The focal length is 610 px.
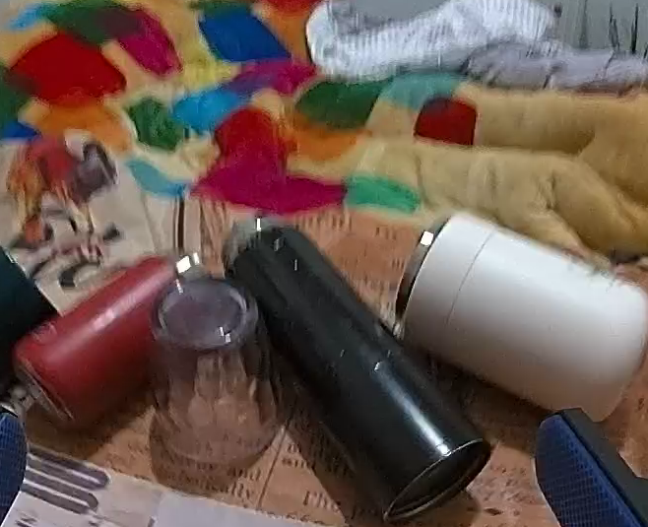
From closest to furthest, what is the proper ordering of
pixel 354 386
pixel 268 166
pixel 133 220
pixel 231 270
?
pixel 354 386 < pixel 231 270 < pixel 133 220 < pixel 268 166

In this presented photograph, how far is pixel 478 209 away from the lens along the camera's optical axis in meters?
0.664

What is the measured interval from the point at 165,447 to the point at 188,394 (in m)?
0.057

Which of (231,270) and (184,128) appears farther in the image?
(184,128)

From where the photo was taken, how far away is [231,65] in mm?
977

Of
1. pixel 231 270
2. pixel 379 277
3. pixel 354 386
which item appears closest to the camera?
pixel 354 386

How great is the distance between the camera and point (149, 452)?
0.318 meters

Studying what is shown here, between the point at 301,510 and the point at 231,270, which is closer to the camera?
the point at 301,510

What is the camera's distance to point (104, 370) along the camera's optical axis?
31.0cm

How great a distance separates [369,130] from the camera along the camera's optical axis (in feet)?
2.604

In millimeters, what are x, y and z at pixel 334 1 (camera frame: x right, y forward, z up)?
(25, 1074, 491)

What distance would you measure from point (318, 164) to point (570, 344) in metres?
0.487

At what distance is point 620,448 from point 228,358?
0.232 m

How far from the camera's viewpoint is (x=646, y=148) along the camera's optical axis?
0.608m

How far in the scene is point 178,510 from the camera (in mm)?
292

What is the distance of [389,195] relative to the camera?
26.91 inches

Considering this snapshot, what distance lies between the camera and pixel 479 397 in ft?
1.153

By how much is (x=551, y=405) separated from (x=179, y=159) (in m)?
0.597

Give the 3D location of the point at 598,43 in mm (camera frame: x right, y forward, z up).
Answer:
(998, 1930, 773)

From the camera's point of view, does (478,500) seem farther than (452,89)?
No

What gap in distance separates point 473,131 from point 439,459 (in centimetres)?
57.8

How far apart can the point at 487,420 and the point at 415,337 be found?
2.59 inches

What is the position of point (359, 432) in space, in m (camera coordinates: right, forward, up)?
(0.018, 0.279, -0.079)
